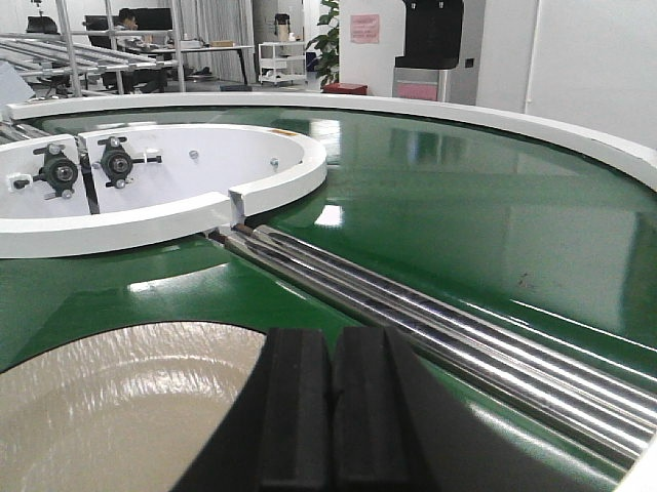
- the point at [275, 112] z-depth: 1418 mm
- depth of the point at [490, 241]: 604 mm
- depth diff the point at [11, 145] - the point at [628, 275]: 397 mm
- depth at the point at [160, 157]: 1054 mm
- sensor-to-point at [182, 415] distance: 311 mm
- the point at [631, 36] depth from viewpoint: 2502 mm
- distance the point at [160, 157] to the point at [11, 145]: 259 mm
